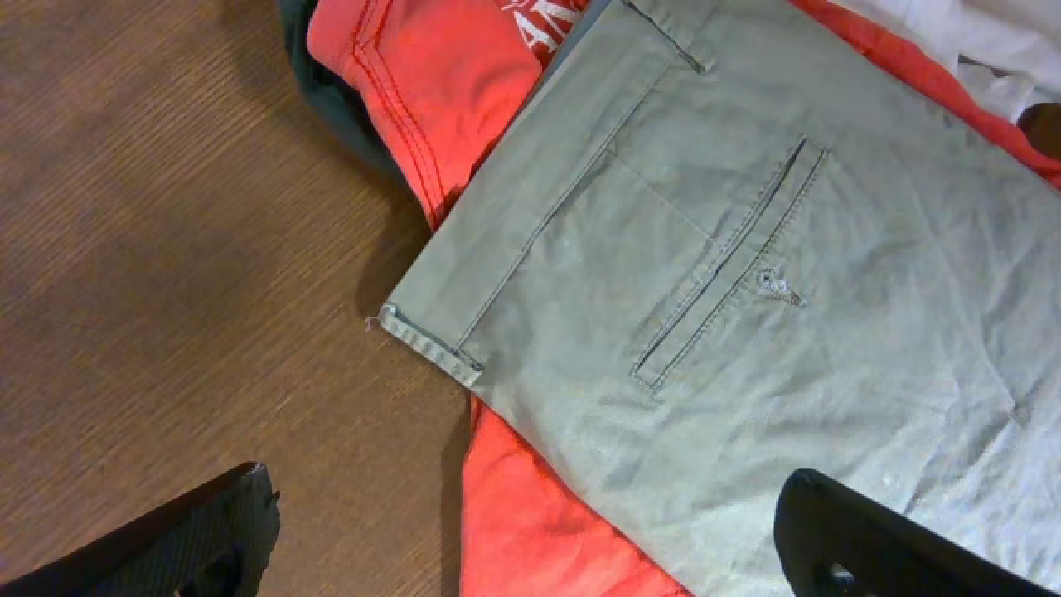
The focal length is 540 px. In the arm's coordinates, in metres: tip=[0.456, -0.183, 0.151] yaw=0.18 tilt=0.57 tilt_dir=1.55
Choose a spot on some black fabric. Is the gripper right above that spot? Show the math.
Black fabric: at (334, 98)
Where the gripper would land: (483, 415)
Offset right in the picture ≈ -0.064 m
Offset up in the picture ≈ 0.127 m
Picture right, in the arm's axes = (cos(yaw), sin(yaw)) = (cos(0.18), sin(0.18)) = (0.984, 0.179)
Picture up, in the arm's axes = (-sin(yaw), cos(yaw)) = (-0.179, 0.984)
Move = offset right × picture right + offset up × picture up = -0.064 × (0.984, 0.179) + 0.127 × (-0.179, 0.984) = (-0.086, 0.114) m
Goal = tip + move = (0.456, -0.183) + (-0.086, 0.114) = (0.370, -0.069) m
Length of the move = √((-0.086)² + 0.114²) = 0.143 m
Lined up (within 0.02 m)? 0.143 ≥ 0.02, so no
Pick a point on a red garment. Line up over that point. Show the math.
Red garment: at (440, 67)
Where the gripper would land: (483, 415)
Offset right in the picture ≈ -0.022 m
Offset up in the picture ≈ 0.139 m
Picture right, in the arm's axes = (cos(yaw), sin(yaw)) = (cos(0.18), sin(0.18)) = (0.984, 0.179)
Picture up, in the arm's axes = (-sin(yaw), cos(yaw)) = (-0.179, 0.984)
Move = offset right × picture right + offset up × picture up = -0.022 × (0.984, 0.179) + 0.139 × (-0.179, 0.984) = (-0.047, 0.133) m
Goal = tip + move = (0.456, -0.183) + (-0.047, 0.133) = (0.409, -0.050) m
Length of the move = √((-0.047)² + 0.133²) = 0.141 m
Lined up already (within 0.02 m)? 0.141 ≥ 0.02, so no
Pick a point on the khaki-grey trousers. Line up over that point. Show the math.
Khaki-grey trousers: at (731, 284)
Where the gripper would land: (483, 415)
Offset right in the picture ≈ 0.107 m
Offset up in the picture ≈ 0.059 m
Picture right, in the arm's axes = (cos(yaw), sin(yaw)) = (cos(0.18), sin(0.18)) = (0.984, 0.179)
Picture up, in the arm's axes = (-sin(yaw), cos(yaw)) = (-0.179, 0.984)
Move = offset right × picture right + offset up × picture up = 0.107 × (0.984, 0.179) + 0.059 × (-0.179, 0.984) = (0.095, 0.077) m
Goal = tip + move = (0.456, -0.183) + (0.095, 0.077) = (0.551, -0.106) m
Length of the move = √(0.095² + 0.077²) = 0.122 m
Lined up already (within 0.02 m)? 0.122 ≥ 0.02, so no
